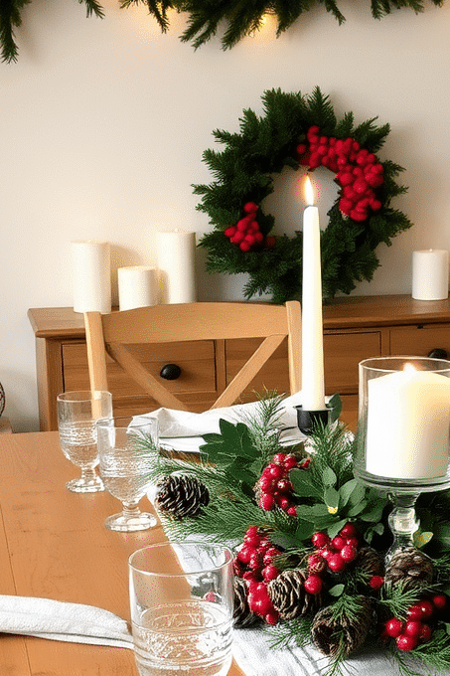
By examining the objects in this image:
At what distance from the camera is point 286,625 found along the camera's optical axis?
1167 millimetres

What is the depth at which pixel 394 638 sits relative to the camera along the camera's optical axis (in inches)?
42.4

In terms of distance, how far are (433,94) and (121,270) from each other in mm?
1132

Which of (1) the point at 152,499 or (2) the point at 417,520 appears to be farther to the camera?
(1) the point at 152,499

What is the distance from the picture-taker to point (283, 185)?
361cm

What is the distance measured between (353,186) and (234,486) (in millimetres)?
2306

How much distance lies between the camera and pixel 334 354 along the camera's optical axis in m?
3.31

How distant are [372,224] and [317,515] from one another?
2.48 metres

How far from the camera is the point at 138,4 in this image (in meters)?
3.46

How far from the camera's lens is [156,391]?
2.25 meters

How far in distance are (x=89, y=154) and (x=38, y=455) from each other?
1758mm

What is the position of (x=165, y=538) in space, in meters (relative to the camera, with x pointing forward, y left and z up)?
(1.47, 0.07, -0.25)

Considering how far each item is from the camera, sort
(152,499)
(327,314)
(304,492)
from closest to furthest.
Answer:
(304,492) → (152,499) → (327,314)

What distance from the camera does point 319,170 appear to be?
361 cm

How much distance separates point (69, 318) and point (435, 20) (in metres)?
1.46

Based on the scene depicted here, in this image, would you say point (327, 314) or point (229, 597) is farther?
point (327, 314)

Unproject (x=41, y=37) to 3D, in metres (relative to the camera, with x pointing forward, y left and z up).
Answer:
(3.43, 0.53, 0.87)

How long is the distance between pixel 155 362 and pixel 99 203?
1.89 feet

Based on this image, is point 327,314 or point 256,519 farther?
point 327,314

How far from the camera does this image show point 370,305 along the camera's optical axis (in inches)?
136

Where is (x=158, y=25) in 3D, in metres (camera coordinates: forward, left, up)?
(3.47, 0.19, 0.92)

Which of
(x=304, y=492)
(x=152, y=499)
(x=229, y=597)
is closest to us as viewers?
(x=229, y=597)

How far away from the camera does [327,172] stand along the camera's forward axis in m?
3.62
